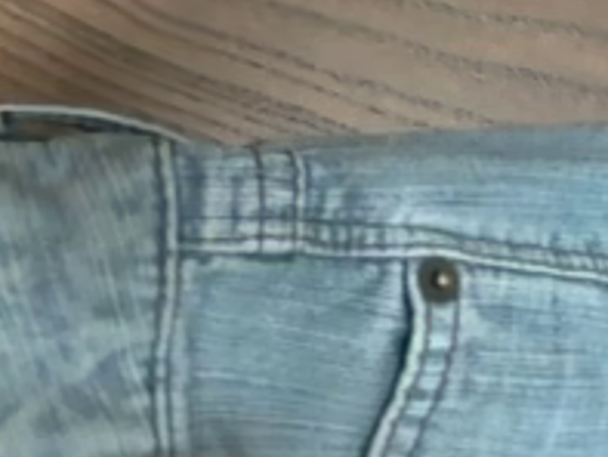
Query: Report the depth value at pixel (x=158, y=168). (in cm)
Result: 23.7 centimeters
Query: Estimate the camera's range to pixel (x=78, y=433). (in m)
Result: 0.229 meters
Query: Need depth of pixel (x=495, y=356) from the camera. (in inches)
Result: 10.0 inches
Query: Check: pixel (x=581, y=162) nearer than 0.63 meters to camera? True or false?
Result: true
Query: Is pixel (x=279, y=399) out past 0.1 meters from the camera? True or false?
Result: true
